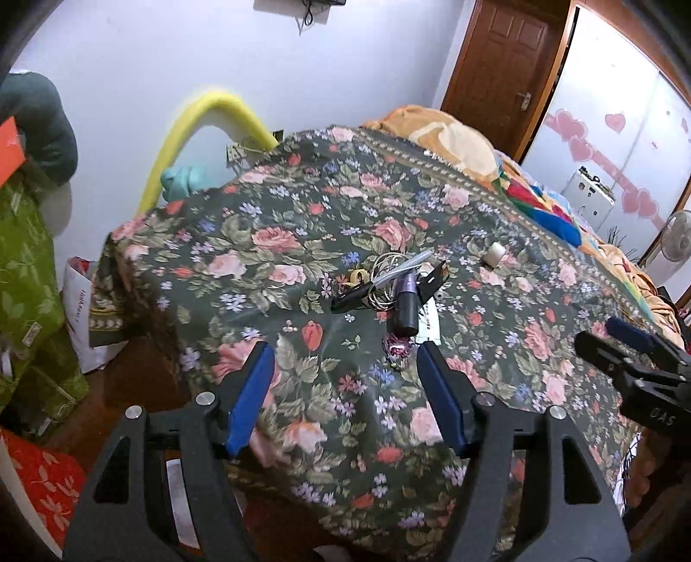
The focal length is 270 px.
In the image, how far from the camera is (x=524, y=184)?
77.0cm

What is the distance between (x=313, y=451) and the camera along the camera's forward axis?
0.191 m

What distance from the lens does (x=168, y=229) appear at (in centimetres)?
28.7

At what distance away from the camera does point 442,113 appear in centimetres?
64.4

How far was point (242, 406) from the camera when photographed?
0.075 metres

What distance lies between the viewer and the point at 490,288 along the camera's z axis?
353mm

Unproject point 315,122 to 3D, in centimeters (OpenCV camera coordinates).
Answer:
(-16.3, -82.9, 123.0)

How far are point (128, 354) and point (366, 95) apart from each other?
180.5 cm

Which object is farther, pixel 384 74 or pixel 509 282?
pixel 384 74

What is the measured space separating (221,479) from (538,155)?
7.441ft

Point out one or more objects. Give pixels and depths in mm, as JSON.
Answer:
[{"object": "flowered bedspread", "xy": [302, 225], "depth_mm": 337}]

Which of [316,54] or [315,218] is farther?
[316,54]

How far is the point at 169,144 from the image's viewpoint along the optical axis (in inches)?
26.17

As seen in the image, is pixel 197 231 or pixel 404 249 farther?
pixel 404 249

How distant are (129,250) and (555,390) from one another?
1.862 feet

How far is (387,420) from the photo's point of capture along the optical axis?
210mm

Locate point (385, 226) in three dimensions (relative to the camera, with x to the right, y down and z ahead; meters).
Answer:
(0.056, -0.074, 0.365)

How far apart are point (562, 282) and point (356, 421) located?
0.451 metres
